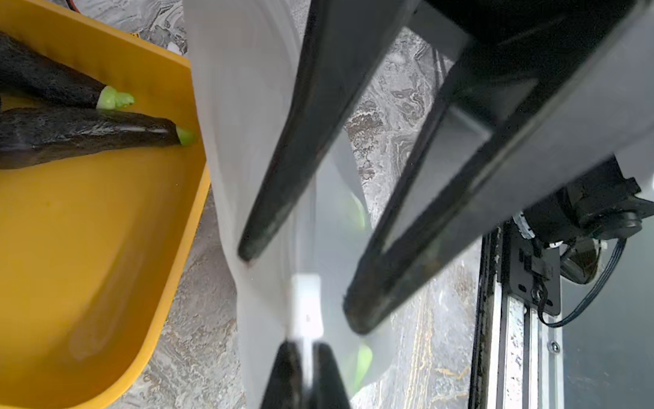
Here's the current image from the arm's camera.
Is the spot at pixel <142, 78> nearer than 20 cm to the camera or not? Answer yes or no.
No

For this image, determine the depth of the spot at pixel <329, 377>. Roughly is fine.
Approx. 9 cm

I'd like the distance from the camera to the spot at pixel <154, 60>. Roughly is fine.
Approx. 32 cm

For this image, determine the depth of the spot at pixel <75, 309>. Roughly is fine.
Approx. 30 cm

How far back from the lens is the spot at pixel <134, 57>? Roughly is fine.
Approx. 32 cm

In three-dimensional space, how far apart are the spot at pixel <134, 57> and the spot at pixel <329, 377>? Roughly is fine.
Approx. 32 cm

